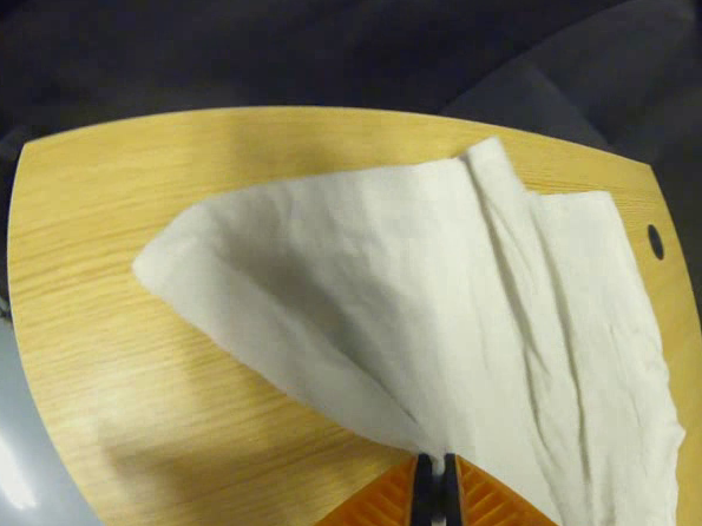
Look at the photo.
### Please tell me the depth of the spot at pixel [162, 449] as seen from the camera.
4.8in

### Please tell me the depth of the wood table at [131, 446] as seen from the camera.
4.6in

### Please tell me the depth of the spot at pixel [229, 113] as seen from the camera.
7.1in

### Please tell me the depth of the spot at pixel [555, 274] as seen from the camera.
8.9in

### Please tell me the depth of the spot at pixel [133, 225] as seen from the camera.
5.7in

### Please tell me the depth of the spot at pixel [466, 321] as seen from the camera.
7.7in

